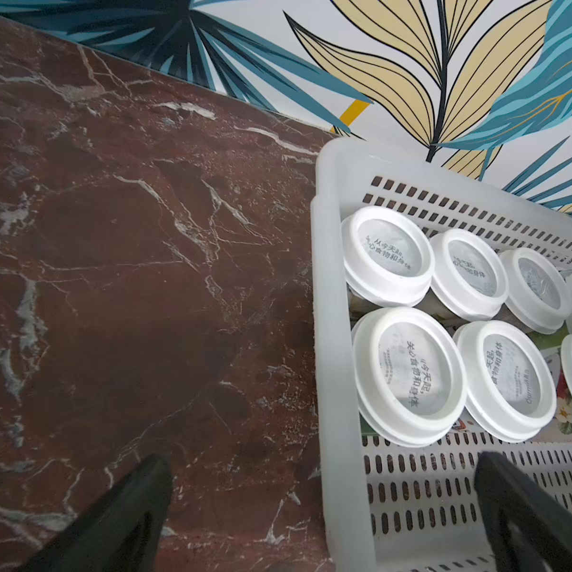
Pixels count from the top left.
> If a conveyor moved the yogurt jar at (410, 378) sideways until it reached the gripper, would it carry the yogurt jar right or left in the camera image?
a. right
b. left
b
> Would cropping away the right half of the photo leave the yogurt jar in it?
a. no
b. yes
a
